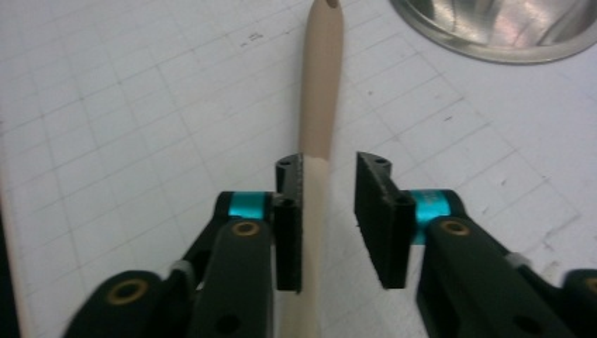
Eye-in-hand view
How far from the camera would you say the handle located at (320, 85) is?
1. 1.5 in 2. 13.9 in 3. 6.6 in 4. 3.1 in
3
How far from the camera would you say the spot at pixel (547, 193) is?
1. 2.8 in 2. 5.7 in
2
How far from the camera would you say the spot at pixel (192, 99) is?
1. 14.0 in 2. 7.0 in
2
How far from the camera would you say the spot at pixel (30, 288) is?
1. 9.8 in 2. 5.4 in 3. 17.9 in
2
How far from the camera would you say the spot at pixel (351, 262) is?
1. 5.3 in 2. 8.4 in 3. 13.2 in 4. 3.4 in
1
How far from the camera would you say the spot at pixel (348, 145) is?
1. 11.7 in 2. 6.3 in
2
